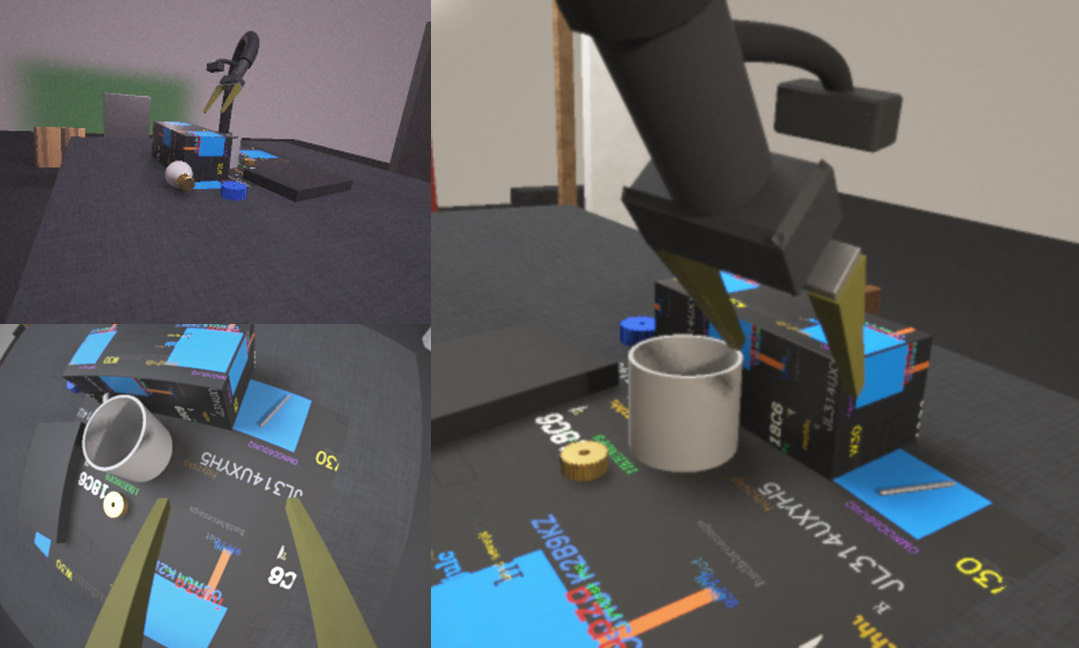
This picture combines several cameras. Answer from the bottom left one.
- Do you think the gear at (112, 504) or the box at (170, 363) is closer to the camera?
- The box.
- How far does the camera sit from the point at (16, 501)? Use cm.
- 33.1 cm.
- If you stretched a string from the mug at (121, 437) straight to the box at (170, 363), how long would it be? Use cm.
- 14.2 cm.
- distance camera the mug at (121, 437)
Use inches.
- 11.1 in.
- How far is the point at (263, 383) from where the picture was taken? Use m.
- 0.267 m.
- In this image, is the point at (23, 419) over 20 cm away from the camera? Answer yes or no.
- Yes.
